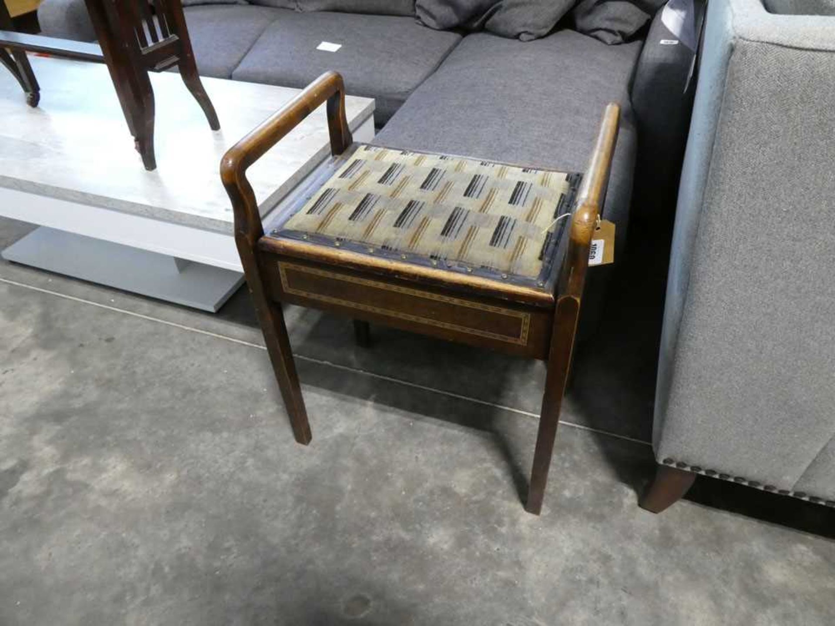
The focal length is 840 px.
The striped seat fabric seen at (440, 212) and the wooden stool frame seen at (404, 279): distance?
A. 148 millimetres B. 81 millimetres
A
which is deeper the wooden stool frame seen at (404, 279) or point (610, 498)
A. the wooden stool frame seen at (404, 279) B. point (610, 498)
B
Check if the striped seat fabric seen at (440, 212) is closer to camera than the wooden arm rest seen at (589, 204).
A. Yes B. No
B
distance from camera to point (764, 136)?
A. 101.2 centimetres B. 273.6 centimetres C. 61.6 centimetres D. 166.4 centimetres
A
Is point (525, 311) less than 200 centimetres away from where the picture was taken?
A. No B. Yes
B
